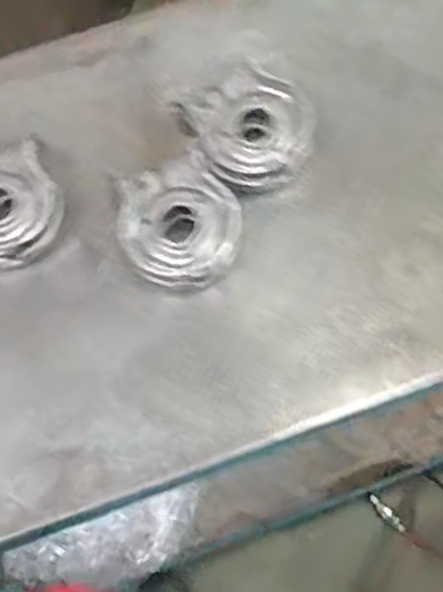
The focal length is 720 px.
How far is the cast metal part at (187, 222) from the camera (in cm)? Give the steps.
Edges: (181, 157), (180, 290)
Actual size ~ 12.2 cm
Size in pixels = sqrt((181 - 180)**2 + (290 - 157)**2) = 133 px
Distance = focal length * actual size / size in pixels = 720 * 12.2 / 133 = 66.0 cm
